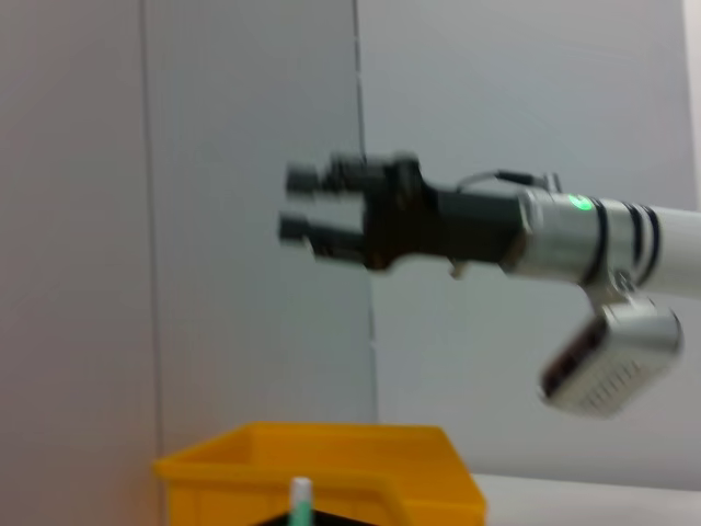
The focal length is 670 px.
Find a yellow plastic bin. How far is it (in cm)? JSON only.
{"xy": [414, 477], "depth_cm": 54.7}
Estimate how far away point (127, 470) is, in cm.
51.9
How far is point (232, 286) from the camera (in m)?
0.646
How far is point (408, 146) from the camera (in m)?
0.885
